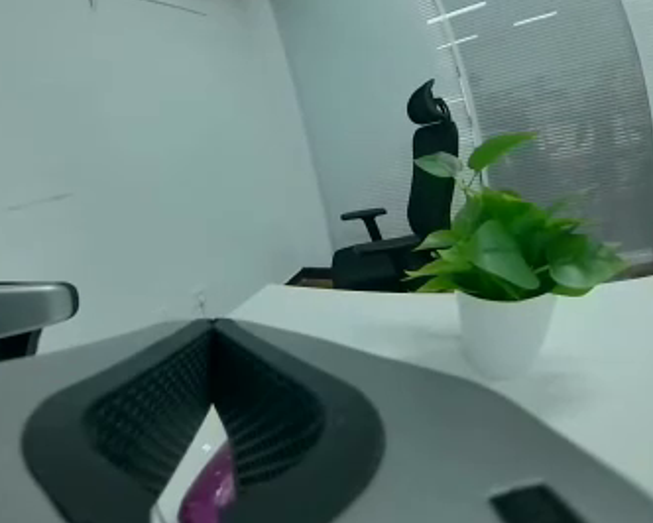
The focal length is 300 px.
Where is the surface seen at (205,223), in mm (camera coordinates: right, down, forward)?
(-646, -192, 1528)

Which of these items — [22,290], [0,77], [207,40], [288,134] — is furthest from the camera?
[288,134]

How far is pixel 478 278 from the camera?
285 millimetres

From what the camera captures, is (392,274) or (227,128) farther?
(227,128)

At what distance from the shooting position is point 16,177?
2.256ft

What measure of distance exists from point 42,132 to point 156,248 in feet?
2.469

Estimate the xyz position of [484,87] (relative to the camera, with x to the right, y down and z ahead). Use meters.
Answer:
(0.989, -0.922, 1.573)

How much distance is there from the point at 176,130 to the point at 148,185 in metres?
0.367

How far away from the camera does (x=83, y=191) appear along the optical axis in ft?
3.071

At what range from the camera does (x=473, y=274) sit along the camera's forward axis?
291 millimetres

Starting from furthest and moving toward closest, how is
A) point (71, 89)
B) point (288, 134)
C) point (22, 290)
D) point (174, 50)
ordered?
point (288, 134) → point (174, 50) → point (71, 89) → point (22, 290)

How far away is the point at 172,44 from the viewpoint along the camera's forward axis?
4.121 ft

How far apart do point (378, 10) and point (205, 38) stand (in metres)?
1.172

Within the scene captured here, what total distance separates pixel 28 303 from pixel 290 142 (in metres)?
2.244

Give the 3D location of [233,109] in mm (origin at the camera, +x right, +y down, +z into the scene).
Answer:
(-563, -976, 1687)

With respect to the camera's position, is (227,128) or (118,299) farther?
(227,128)

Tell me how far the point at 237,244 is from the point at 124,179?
792mm

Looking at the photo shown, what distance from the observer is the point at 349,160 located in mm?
2062

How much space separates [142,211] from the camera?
119.2 cm

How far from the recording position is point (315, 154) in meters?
2.136

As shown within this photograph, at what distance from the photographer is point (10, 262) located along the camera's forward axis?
0.708 meters

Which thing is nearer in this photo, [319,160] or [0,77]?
[0,77]

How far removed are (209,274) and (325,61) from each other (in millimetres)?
1623
